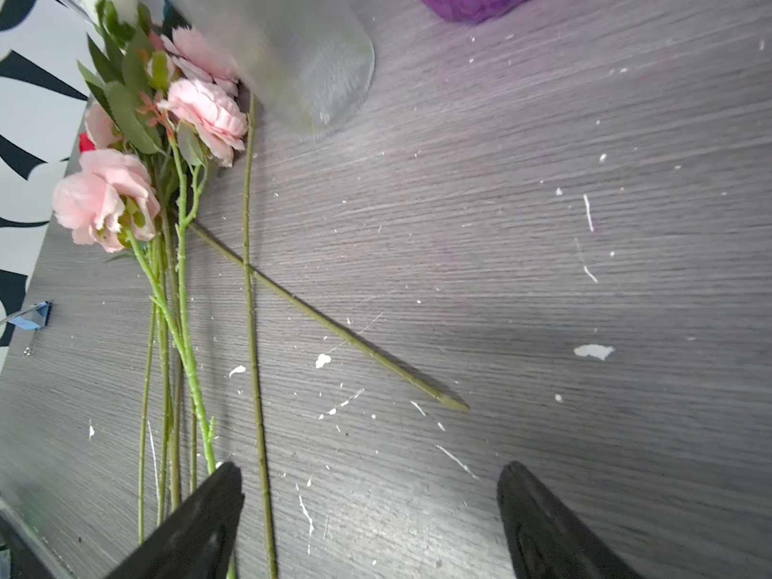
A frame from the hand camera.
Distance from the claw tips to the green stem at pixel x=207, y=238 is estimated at 25.5 cm.
